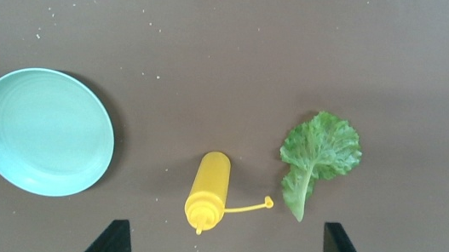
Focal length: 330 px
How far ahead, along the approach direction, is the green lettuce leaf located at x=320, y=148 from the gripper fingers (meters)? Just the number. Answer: 0.33
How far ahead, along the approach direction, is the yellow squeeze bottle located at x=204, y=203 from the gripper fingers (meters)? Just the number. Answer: 0.21
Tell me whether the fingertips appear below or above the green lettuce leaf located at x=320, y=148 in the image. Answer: below
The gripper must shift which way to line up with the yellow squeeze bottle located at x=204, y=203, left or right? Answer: left
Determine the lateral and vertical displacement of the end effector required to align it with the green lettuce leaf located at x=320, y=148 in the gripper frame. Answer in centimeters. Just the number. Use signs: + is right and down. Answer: [12, 4]
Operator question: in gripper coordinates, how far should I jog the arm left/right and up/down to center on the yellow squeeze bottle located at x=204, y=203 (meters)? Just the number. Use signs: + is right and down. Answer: [-0.04, 0.07]
